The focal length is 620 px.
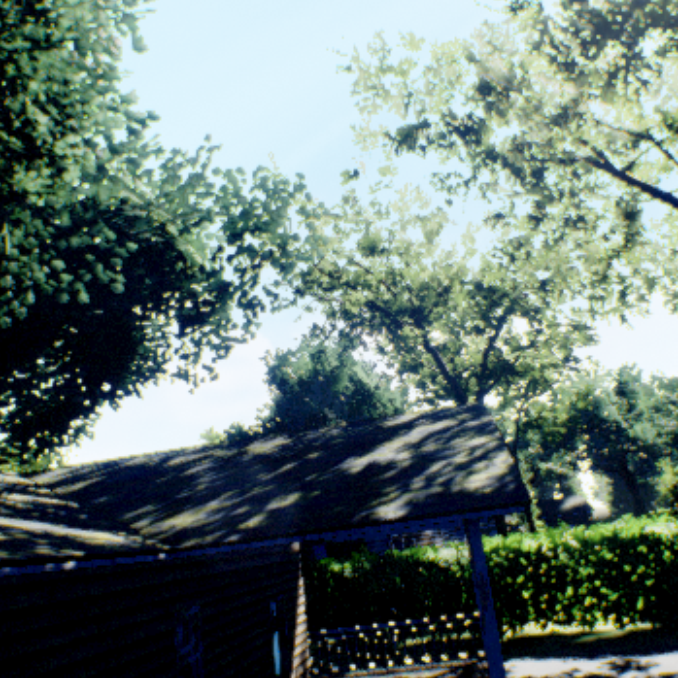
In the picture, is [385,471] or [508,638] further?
[508,638]

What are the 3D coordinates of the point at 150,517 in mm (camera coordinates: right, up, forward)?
(-2716, -2607, 9003)

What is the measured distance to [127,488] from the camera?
36.4ft

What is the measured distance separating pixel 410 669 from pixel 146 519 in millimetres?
10036

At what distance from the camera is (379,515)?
7277 millimetres

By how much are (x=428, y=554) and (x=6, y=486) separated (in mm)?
12937

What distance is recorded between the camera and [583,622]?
17475 mm

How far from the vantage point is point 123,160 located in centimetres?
2020

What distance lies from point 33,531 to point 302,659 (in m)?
11.8

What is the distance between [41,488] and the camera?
12.0 metres

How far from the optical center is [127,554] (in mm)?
6573

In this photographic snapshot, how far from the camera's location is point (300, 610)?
1673 centimetres

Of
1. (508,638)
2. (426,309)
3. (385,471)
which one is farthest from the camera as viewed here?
(426,309)

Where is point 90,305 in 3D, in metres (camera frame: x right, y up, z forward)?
(-7.44, 0.94, 18.98)

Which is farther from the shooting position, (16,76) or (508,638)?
(508,638)

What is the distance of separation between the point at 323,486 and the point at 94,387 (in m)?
15.2

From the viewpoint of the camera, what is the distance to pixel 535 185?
59.9 feet

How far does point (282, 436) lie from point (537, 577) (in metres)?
9.93

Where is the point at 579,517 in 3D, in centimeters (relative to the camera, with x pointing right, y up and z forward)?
(2989, -2229, 7529)

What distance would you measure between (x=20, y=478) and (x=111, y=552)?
8.37 metres

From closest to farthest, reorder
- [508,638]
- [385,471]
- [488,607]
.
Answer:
[488,607] < [385,471] < [508,638]

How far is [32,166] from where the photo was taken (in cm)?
1417
